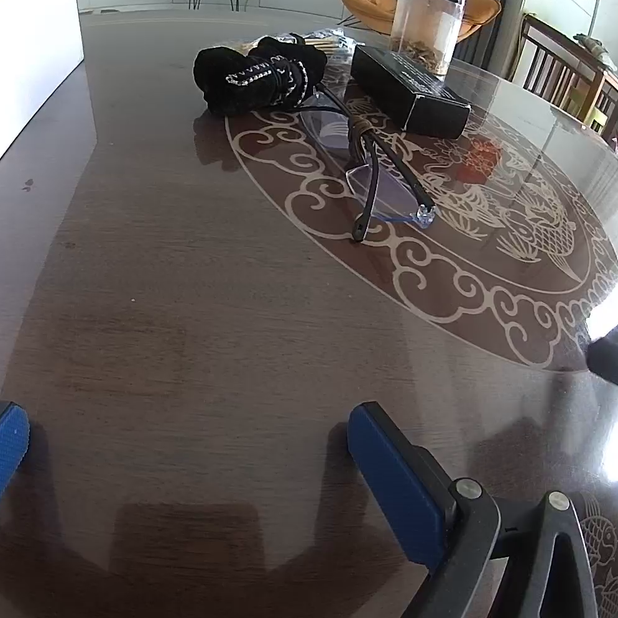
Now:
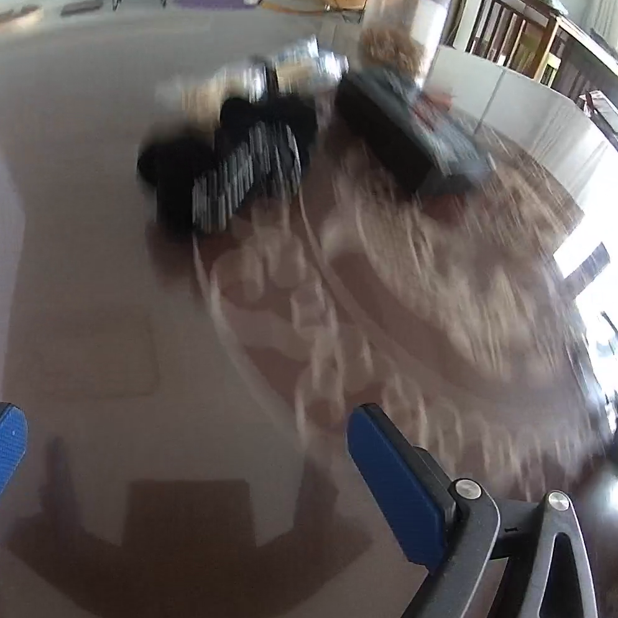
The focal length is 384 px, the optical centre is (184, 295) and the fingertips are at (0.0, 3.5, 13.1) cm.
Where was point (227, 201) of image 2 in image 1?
[251, 92]
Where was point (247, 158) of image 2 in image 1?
[268, 71]
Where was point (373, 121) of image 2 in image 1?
[374, 77]
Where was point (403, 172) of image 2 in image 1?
[394, 107]
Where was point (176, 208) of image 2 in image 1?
[213, 92]
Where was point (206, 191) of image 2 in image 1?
[235, 81]
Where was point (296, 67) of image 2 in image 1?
[321, 40]
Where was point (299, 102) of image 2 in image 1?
[317, 52]
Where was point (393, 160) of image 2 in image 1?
[387, 103]
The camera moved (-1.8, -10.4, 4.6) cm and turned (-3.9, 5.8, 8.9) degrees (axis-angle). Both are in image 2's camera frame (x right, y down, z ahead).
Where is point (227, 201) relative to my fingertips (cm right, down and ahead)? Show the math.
Match in image 1: (251, 92)
Lens distortion: too large to triangulate
Estimated depth ≈ 15.7 cm
Right of the camera = (x - centre x) × depth / focal length = (227 - 184) × 15.7 / 384 = 1.8 cm
Down from the camera = (y - centre y) × depth / focal length = (201 - 295) × 15.7 / 384 = -3.8 cm
Offset = (right, down, depth) - fingertips = (1.8, -3.8, 15.7) - (0.0, 3.5, 13.1) = (1.8, -7.3, 2.6) cm
Is that point where the fingertips would close? no
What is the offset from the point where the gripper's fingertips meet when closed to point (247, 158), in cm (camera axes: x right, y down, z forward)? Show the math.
Match in image 1: (268, 71)
Lens distortion: too large to triangulate
Estimated depth ≈ 15.5 cm
Right of the camera ≈ 2.7 cm
Down from the camera ≈ -5.8 cm
Offset = (right, down, depth) - fingertips = (2.7, -5.8, 15.5) - (0.0, 3.5, 13.1) = (2.7, -9.3, 2.4) cm
Is that point where the fingertips would close? no
